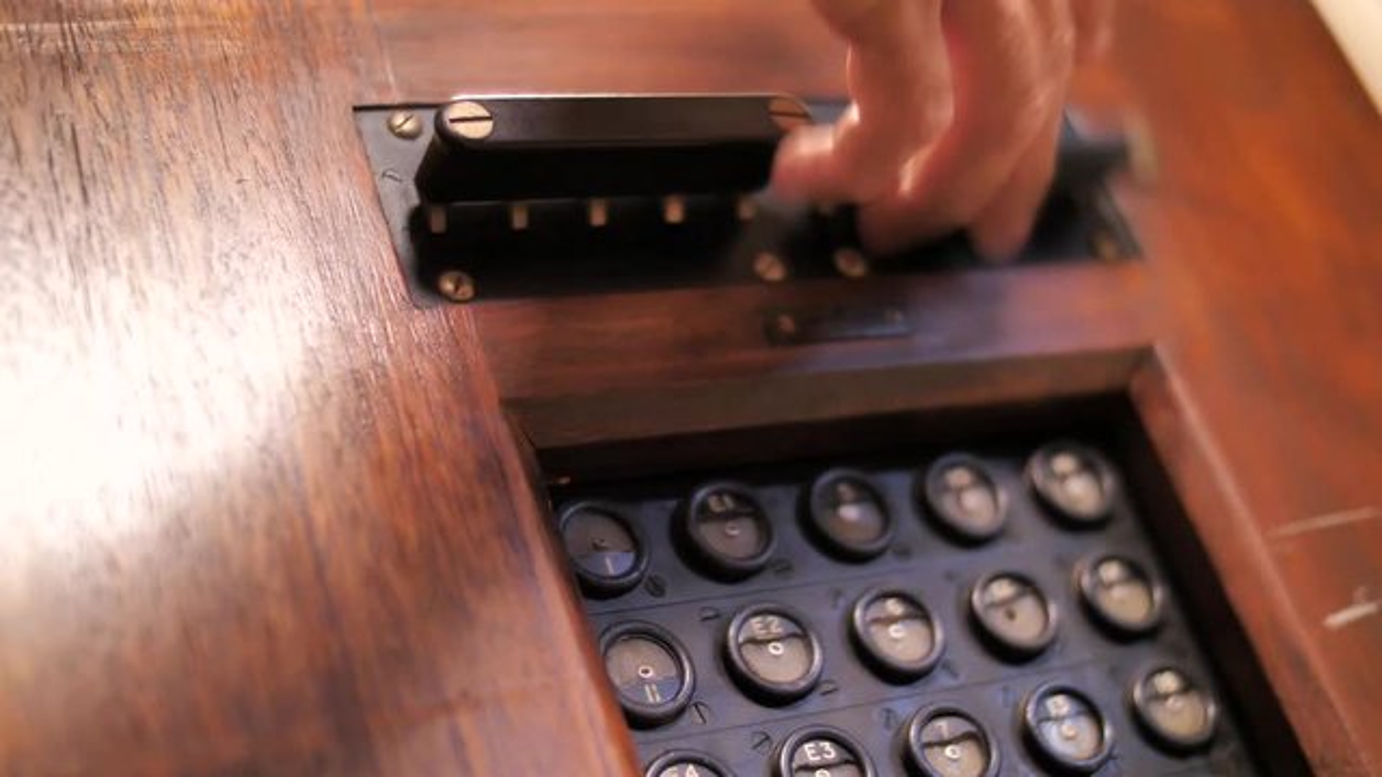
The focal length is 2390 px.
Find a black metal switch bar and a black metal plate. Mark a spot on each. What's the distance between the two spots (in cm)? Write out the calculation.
Black metal switch bar: pixel (603, 147), depth ≈ 47.5 cm
Black metal plate: pixel (666, 244), depth ≈ 50.1 cm
Difference across the image ≈ 2.2 cm
Depth difference = 50.1 − 47.5 = 2.6 cm
Distance = √(difference across the image² + depth difference²) = √(2.2² + 2.6²) = 3.4 cm
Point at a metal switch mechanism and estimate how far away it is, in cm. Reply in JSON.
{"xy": [661, 199], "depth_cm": 50.2}
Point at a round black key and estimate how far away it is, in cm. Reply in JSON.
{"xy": [646, 672], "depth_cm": 47.0}
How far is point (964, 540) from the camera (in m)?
0.513
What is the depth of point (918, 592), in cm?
50.4
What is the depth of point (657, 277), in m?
0.495
